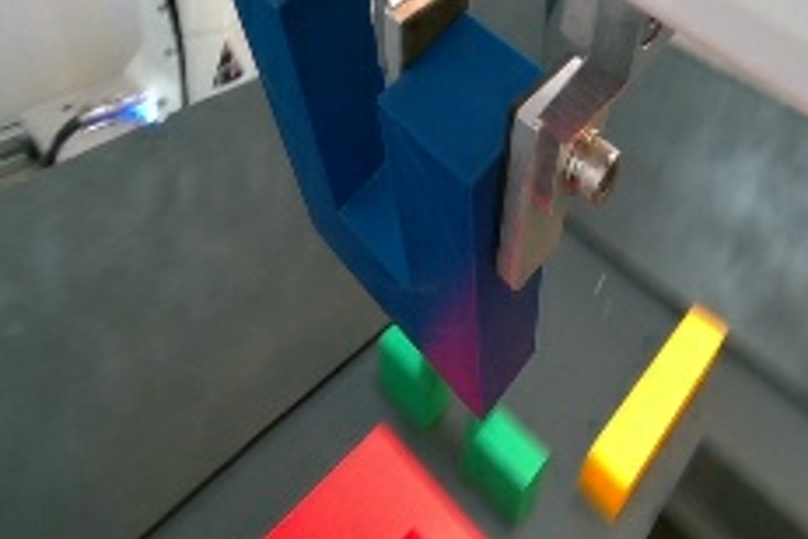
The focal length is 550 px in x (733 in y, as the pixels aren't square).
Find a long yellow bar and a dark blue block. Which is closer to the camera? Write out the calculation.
Long yellow bar: pixel (627, 446), depth ~ 44.9 cm
Dark blue block: pixel (407, 183), depth ~ 14.2 cm
Comparison: 14.2 < 44.9
Answer: dark blue block
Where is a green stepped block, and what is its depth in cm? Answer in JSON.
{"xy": [501, 456], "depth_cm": 42.4}
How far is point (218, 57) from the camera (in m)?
0.557
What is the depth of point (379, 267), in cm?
20.2
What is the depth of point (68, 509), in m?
0.374
